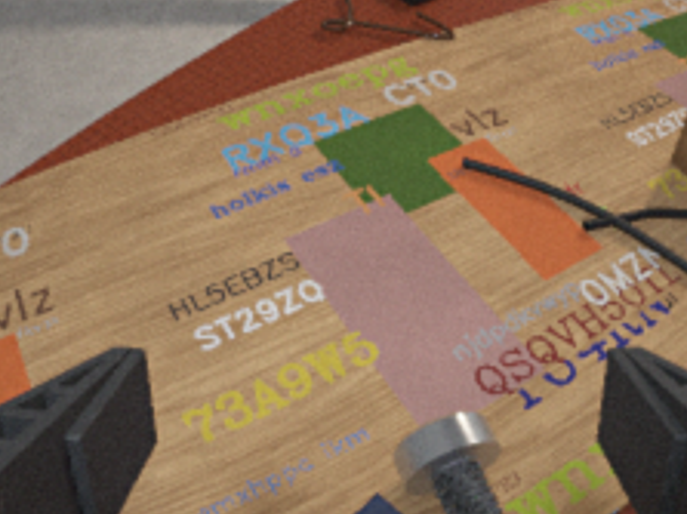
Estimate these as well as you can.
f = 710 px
The range from the camera to the spot at pixel (229,475) is 0.268 metres.
The estimated depth of the bolt located at (460,484) from the camera is 0.235 metres.
In terms of distance to the camera, between the spot at pixel (657,90) and the spot at pixel (516,173) the larger belongs to the spot at pixel (657,90).
